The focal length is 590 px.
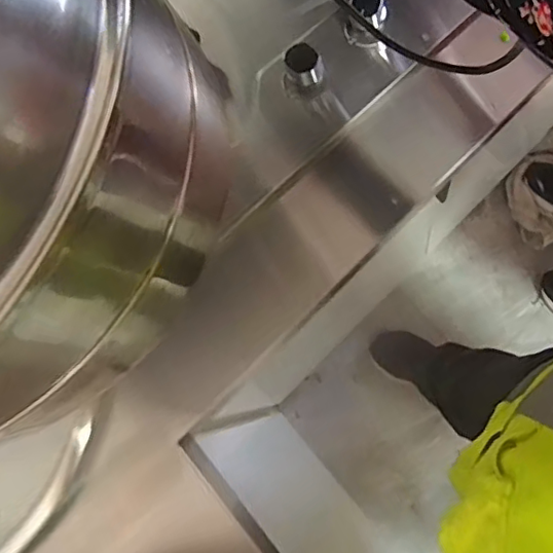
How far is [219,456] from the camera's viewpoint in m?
0.964

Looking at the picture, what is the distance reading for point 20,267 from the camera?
0.745ft

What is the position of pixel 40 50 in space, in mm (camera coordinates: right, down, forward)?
(-102, -102, 270)

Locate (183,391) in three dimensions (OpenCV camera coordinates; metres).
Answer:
(-0.119, 0.149, 0.930)

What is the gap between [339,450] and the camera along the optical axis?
135.0 cm

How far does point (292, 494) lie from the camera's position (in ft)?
3.296

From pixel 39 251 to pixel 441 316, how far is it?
3.938 ft

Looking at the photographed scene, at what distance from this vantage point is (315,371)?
1.387 m

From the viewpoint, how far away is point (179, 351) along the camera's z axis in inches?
36.29

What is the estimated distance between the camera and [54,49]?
27.3 centimetres

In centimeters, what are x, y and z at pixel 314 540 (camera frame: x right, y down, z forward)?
(7.1, 37.9, 98.3)

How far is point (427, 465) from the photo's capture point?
1.287 meters

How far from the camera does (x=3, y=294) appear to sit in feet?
0.751
